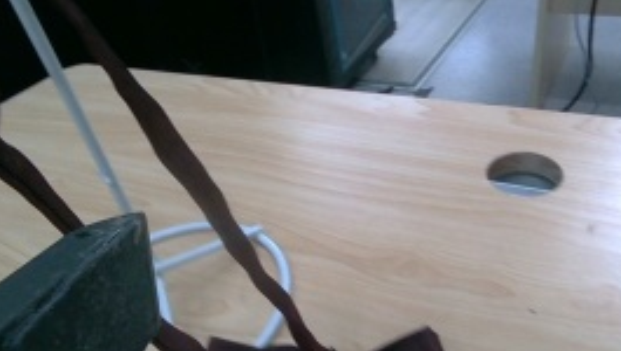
Please identify which of the spot at (362, 73) and the spot at (29, 296) is nearest the camera.
[1] the spot at (29, 296)
[2] the spot at (362, 73)
1
camera to the spot at (165, 17) distance pls
[1] 74.7 centimeters
[2] 139.1 centimeters
2
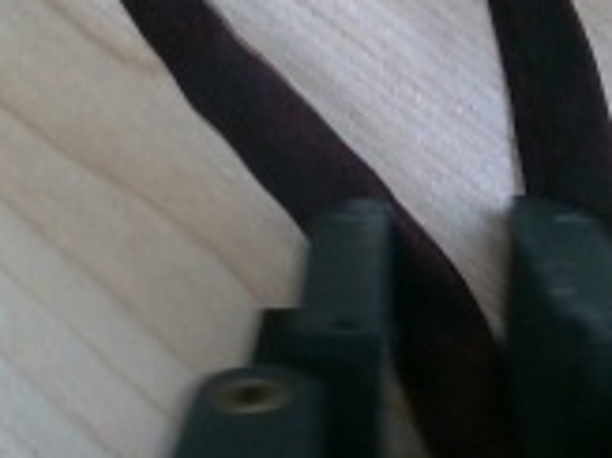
Please identify which of the spot at (317, 369) and the spot at (159, 13) is nearest the camera.
[1] the spot at (317, 369)
[2] the spot at (159, 13)
1
camera to the spot at (133, 320) distance pls
[1] 11.6 centimeters
[2] 6.6 centimeters
1
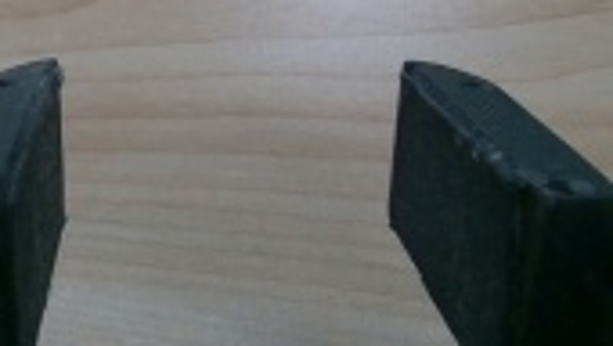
Please identify which of the spot at (117, 77) and the spot at (542, 171) is nearest the camera.
[1] the spot at (117, 77)
[2] the spot at (542, 171)
2
camera to the spot at (347, 167) distance pls
[1] 28.2 centimeters
[2] 88.8 centimeters
[3] 15.9 centimeters
[4] 50.0 centimeters
3
